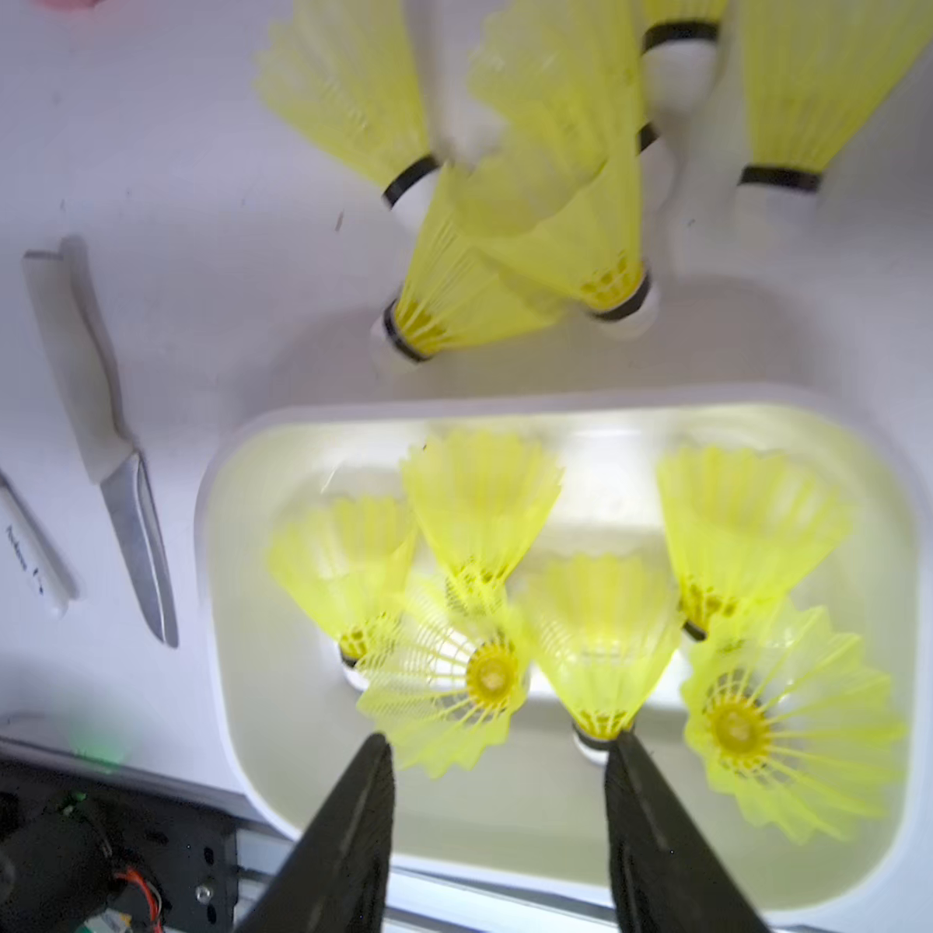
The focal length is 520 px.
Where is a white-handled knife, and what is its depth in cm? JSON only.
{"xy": [111, 458], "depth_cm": 27.3}
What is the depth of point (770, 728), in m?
0.18
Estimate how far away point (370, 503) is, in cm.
22.4
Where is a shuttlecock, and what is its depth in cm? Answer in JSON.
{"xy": [795, 727], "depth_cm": 18.0}
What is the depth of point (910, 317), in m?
0.19
